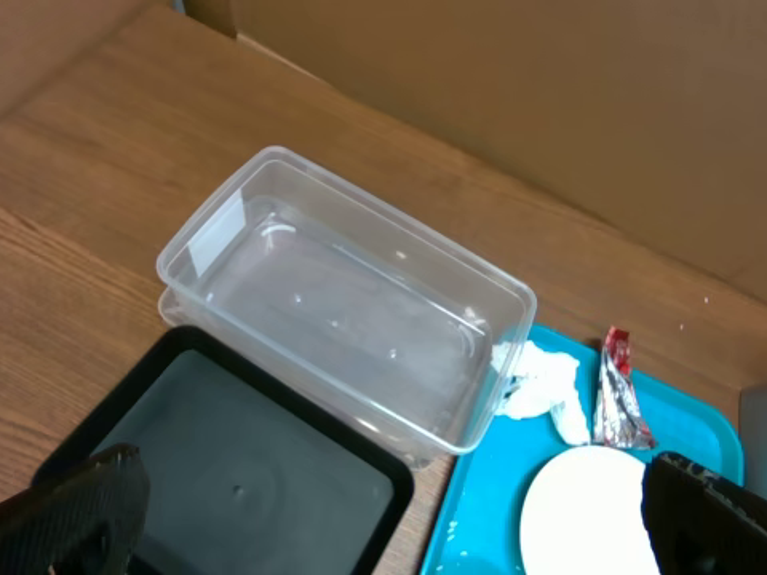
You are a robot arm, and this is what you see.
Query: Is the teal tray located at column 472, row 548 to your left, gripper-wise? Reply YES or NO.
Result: NO
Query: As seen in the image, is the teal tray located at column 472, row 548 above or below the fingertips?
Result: below
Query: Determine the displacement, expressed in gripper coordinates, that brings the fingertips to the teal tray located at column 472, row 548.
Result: right by 7.0 cm; down by 35.8 cm; forward by 25.6 cm
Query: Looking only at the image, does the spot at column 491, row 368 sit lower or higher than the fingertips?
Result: higher
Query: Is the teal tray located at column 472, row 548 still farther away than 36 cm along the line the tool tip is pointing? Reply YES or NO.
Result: NO
